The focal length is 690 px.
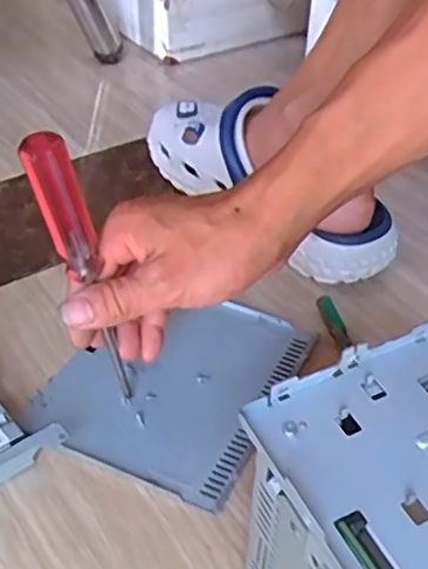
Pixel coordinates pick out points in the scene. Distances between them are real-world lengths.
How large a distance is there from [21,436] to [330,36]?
14.33 inches

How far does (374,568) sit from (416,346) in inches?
4.18

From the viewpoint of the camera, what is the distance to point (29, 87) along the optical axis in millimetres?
875

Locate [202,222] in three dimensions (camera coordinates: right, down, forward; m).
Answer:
(-0.006, -0.033, 0.379)

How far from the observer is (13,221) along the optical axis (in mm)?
646

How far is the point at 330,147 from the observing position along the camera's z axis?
0.367 m

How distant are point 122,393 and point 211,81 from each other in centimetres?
58.6

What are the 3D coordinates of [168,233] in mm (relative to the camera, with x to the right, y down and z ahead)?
(-24, -27, 377)

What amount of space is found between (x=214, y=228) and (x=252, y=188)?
31 mm

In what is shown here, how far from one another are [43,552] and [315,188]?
0.822 feet

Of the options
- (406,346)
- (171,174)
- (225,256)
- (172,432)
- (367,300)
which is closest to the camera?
(406,346)

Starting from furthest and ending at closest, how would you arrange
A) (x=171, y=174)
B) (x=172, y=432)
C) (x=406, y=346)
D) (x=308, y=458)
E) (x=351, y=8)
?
(x=171, y=174) → (x=351, y=8) → (x=172, y=432) → (x=406, y=346) → (x=308, y=458)

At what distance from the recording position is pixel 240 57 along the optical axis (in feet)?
3.144

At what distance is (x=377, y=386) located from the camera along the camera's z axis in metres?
0.271

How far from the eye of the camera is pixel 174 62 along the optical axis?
3.037ft

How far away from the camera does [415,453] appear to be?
0.811 feet

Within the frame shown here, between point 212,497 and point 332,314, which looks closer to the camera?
point 212,497

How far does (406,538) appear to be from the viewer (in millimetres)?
221

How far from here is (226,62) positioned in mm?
953

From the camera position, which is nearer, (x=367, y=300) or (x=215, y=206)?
(x=215, y=206)

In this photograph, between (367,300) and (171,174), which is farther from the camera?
(171,174)

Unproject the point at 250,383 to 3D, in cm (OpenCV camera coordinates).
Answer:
(2.7, 7.2, 49.1)

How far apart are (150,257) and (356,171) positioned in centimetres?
12.1
